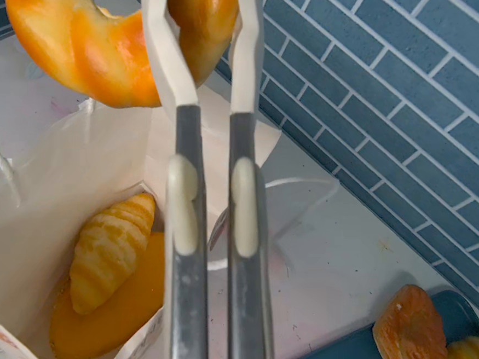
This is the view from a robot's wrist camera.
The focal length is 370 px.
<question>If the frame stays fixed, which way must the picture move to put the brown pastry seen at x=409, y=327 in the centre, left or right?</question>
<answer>left</answer>
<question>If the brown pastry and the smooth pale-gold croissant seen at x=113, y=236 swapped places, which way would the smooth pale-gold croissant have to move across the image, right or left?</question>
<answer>right</answer>
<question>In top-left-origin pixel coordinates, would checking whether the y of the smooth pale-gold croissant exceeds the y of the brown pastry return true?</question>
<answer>no</answer>
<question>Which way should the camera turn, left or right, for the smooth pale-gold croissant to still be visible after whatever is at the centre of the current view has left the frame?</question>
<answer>left</answer>
